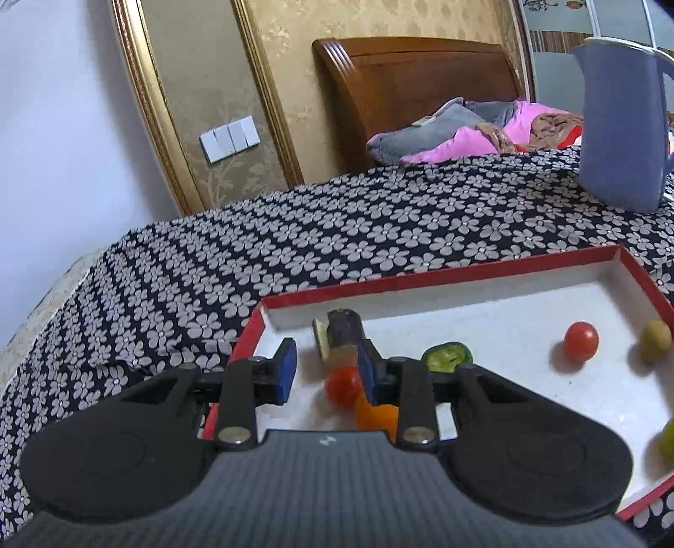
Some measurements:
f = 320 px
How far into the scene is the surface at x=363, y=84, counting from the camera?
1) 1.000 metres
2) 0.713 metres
1
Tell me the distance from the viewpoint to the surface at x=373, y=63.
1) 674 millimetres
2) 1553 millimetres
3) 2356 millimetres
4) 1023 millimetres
4
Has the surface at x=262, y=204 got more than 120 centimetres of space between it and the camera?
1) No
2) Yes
1
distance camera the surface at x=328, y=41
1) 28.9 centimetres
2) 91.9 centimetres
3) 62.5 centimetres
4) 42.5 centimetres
2
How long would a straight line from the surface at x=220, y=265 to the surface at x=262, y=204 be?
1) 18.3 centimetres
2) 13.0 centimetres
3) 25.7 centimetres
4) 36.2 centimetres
1
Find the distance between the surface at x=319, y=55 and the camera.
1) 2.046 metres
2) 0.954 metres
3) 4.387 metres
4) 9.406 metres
2
